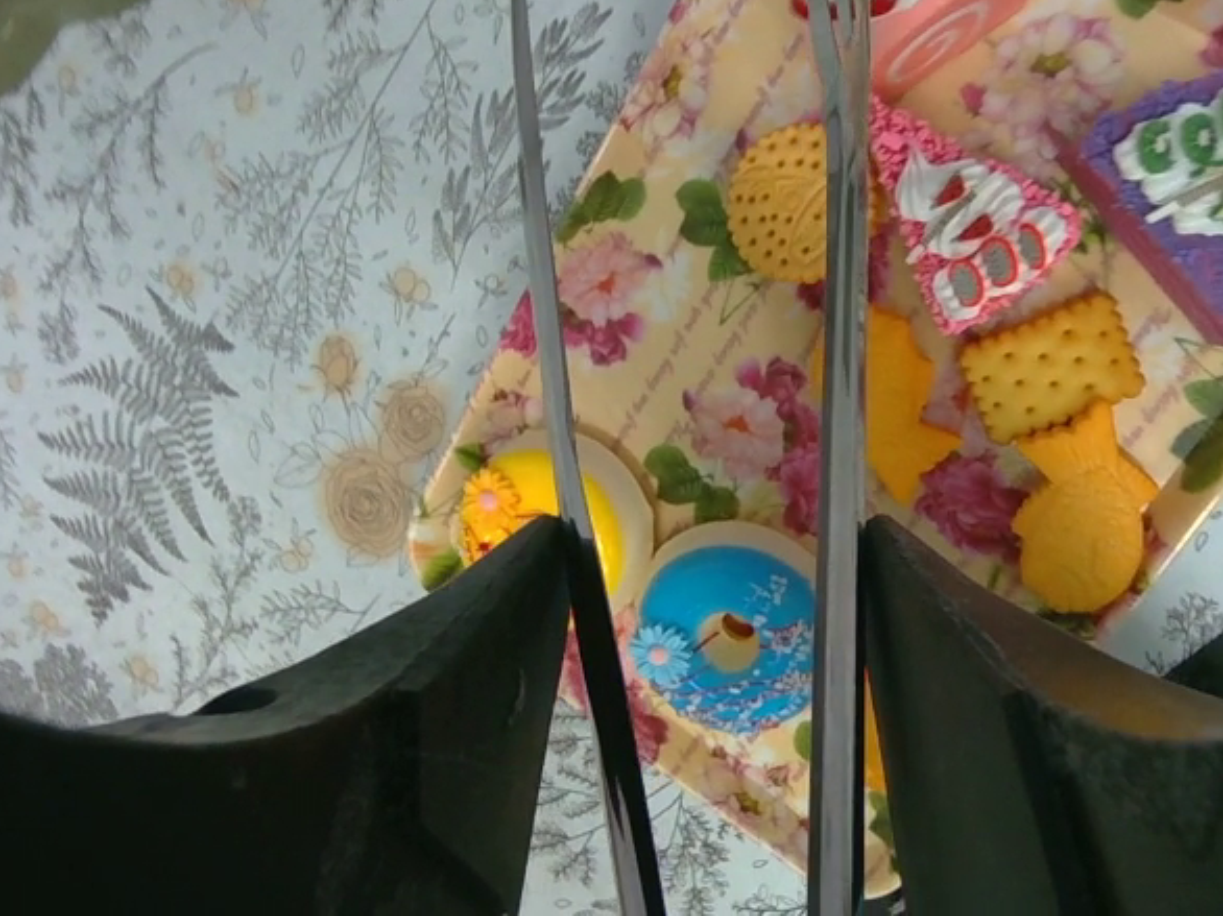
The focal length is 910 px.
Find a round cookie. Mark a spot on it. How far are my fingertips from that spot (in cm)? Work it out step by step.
Where the fingertips would meet: at (713, 536), depth ~ 14.9 cm
Round cookie: at (725, 618), depth ~ 28.0 cm
Ahead = object depth - fingertip depth = 28.0 - 14.9 = 13.1 cm
Right of the fingertips ~ 0.3 cm
Down from the fingertips ~ 4.2 cm
Total distance = sqrt(ahead**2 + right**2 + down**2) = sqrt(13.1**2 + 0.3**2 + 4.2**2) = 13.8 cm
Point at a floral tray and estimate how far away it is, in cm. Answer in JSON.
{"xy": [687, 332], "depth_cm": 30.2}
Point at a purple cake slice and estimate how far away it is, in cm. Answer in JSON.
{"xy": [1173, 159], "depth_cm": 22.3}
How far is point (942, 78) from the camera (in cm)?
26.9
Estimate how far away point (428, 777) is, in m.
0.079
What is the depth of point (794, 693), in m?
0.278
